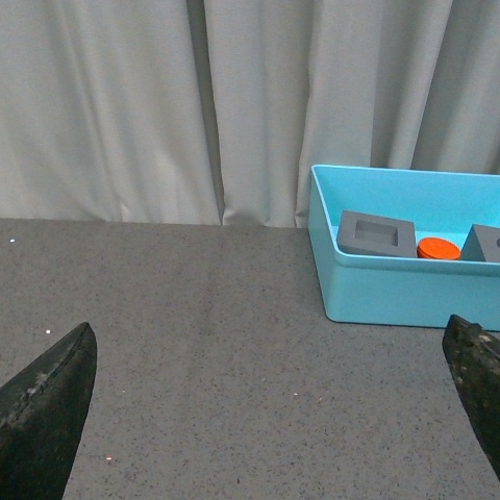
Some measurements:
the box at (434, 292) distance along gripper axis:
28.8 cm
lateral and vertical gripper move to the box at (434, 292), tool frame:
Right 21.6 cm, down 18.9 cm
